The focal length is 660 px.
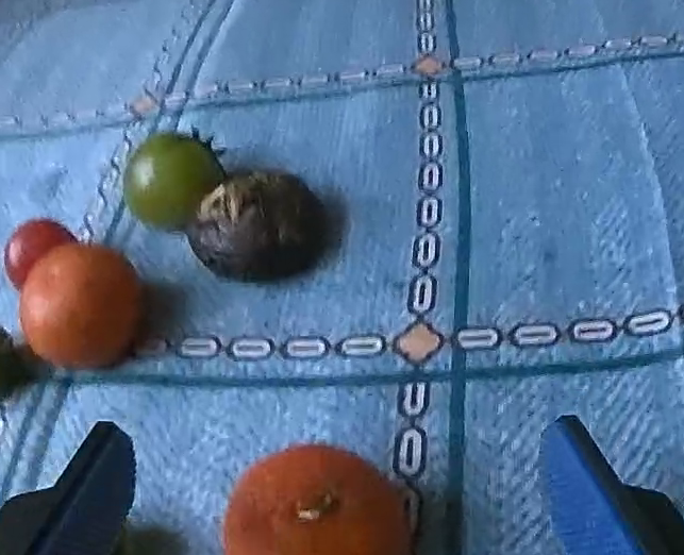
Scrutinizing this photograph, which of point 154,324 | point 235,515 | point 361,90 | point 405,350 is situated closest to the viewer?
point 235,515

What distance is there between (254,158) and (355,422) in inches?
4.56

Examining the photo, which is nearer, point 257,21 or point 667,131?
point 667,131

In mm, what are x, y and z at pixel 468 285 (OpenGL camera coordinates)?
(36, -2, -185)

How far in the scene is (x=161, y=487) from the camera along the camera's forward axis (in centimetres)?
16.2

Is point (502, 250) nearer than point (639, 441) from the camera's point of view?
No

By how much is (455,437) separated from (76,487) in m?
0.096

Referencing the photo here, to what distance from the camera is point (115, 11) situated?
0.350 meters

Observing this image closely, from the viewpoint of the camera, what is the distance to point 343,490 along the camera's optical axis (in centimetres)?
12.4

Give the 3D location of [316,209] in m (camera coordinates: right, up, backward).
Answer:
(-0.008, 0.021, -0.200)

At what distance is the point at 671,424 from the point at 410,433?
0.215 feet

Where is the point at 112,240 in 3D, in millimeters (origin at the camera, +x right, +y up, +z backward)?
(-83, 13, -226)

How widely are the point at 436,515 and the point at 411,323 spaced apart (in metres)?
0.056

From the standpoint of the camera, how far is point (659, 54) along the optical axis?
0.227 metres

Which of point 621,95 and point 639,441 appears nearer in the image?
point 639,441

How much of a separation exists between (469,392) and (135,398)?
0.094 metres

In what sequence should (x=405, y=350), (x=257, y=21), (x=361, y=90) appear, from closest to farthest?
(x=405, y=350) → (x=361, y=90) → (x=257, y=21)

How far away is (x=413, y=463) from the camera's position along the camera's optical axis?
0.507ft

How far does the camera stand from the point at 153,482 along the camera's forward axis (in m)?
0.164

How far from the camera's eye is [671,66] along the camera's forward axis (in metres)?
0.222

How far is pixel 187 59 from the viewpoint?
0.294 meters

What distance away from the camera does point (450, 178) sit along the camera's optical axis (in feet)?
0.699

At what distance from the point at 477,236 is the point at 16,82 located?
0.266 metres
